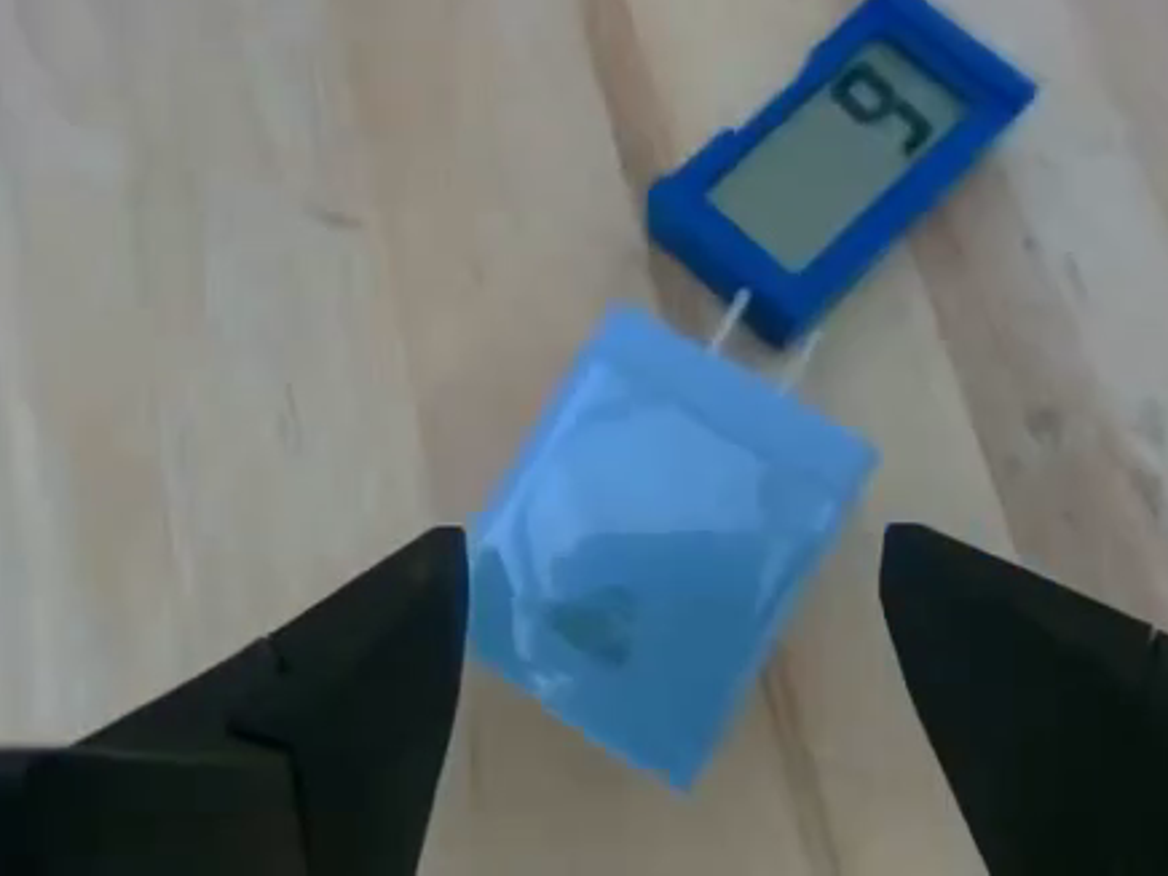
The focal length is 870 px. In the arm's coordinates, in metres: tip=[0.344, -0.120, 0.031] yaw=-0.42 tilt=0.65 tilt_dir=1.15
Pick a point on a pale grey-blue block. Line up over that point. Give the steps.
Pale grey-blue block: pixel (649, 542)
Where the gripper would land: (666, 562)
Offset right in the image ≈ -0.002 m
Offset up in the image ≈ 0.002 m
Image right, in the arm's axes = (cos(yaw), sin(yaw)) = (cos(-0.42), sin(-0.42)) = (0.913, -0.408)
Image up, in the arm's axes = (-sin(yaw), cos(yaw)) = (0.408, 0.913)
Move = offset right × image right + offset up × image up = -0.002 × (0.913, -0.408) + 0.002 × (0.408, 0.913) = (-0.001, 0.003) m
Goal = tip + move = (0.344, -0.120) + (-0.001, 0.003) = (0.343, -0.117) m
Distance to move = √((-0.001)² + 0.003²) = 0.003 m
Lined up to begin with (within 0.02 m)? 0.003 < 0.02, so yes
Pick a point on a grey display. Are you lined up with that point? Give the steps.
Grey display: pixel (839, 154)
Where the gripper would land: (666, 562)
Offset right in the image ≈ 0.033 m
Offset up in the image ≈ 0.071 m
Image right, in the arm's axes = (cos(yaw), sin(yaw)) = (cos(-0.42), sin(-0.42)) = (0.913, -0.408)
Image up, in the arm's axes = (-sin(yaw), cos(yaw)) = (0.408, 0.913)
Move = offset right × image right + offset up × image up = 0.033 × (0.913, -0.408) + 0.071 × (0.408, 0.913) = (0.059, 0.051) m
Goal = tip + move = (0.344, -0.120) + (0.059, 0.051) = (0.403, -0.069) m
Distance to move = √(0.059² + 0.051²) = 0.078 m
Lined up (within 0.02 m)? 0.078 ≥ 0.02, so no
